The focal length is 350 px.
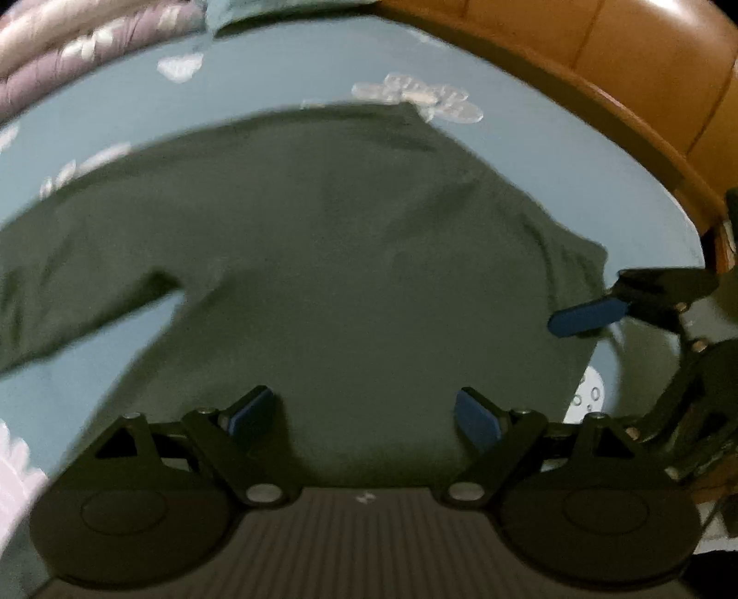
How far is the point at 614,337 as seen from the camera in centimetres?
21.8

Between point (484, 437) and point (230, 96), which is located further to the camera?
point (230, 96)

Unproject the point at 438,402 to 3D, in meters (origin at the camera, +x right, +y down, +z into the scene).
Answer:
(0.038, 0.049, 0.172)

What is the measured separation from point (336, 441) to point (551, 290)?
0.181 m

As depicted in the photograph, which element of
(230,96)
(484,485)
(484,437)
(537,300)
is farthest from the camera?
(230,96)

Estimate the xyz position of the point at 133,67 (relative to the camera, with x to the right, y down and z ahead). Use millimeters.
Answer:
(-411, -425, 383)

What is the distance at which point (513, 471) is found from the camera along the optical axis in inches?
2.63

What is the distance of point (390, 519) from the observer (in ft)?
0.171

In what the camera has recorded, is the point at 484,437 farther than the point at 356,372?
No

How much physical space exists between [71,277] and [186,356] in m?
0.127

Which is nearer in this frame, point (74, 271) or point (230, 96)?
point (74, 271)

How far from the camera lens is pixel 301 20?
54.7 centimetres

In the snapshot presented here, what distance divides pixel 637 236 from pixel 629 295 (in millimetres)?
204

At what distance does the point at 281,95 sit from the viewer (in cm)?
33.1

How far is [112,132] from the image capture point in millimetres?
271

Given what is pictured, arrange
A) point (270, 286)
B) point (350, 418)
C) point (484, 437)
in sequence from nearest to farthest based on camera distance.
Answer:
point (484, 437) < point (350, 418) < point (270, 286)

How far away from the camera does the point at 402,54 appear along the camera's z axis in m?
0.467

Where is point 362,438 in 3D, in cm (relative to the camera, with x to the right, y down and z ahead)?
(-0.1, 6.3, 15.6)

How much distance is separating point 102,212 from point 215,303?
0.503ft

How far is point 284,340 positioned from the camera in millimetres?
175

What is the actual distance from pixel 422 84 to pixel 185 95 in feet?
1.036

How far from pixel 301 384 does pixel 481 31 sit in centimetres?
72.7

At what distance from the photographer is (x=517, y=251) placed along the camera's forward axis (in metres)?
0.234
